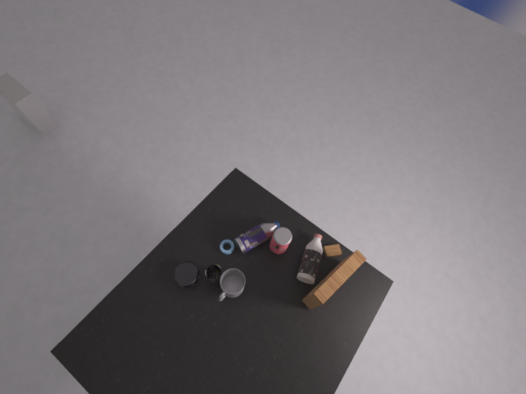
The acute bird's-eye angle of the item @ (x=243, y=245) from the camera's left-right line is 32 deg.
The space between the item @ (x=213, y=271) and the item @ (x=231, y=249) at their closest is 6.4 centimetres.
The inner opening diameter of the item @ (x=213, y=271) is 5.1 centimetres.
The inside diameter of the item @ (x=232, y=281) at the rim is 7.9 centimetres.
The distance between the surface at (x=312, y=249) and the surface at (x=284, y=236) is 12.9 centimetres.
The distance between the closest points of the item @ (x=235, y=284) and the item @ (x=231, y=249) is 7.9 centimetres.
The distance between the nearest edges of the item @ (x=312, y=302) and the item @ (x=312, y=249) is 1.4 centimetres.
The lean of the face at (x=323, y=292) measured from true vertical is 90 deg.
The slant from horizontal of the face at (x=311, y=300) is 90 deg.
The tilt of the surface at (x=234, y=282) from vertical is 90 deg.
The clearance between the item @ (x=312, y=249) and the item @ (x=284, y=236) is 6.6 centimetres.
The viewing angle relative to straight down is 27 deg.
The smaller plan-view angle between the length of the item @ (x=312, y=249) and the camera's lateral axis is 70 deg.
